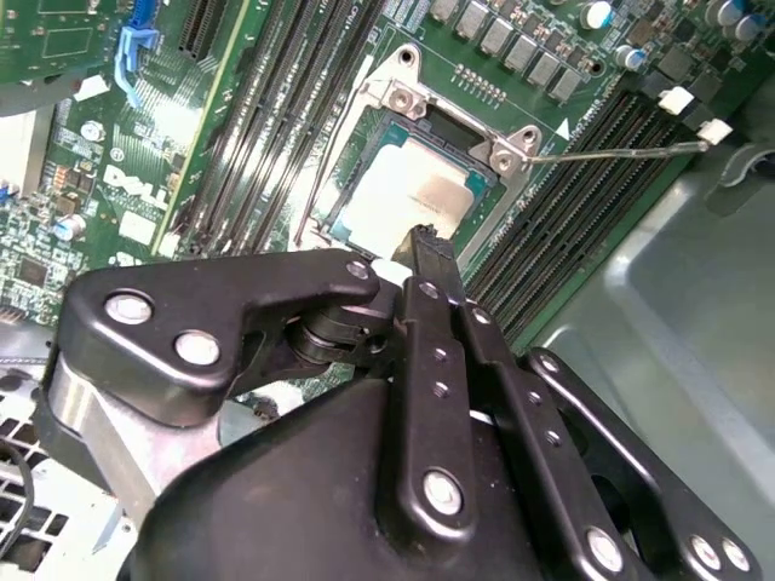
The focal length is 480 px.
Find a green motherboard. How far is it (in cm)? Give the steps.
Pixel: (240, 154)
Opposite edges: (42, 173), (677, 173)
Span in pixels = 677 - 42 = 635 px
Actual span ~ 25.9 cm
Distance from the camera = focal length * actual span / span in pixels = 480 * 25.9 / 635 = 19.6 cm
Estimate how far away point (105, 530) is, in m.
0.23
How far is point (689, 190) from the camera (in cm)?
19.4
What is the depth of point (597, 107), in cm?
18.1
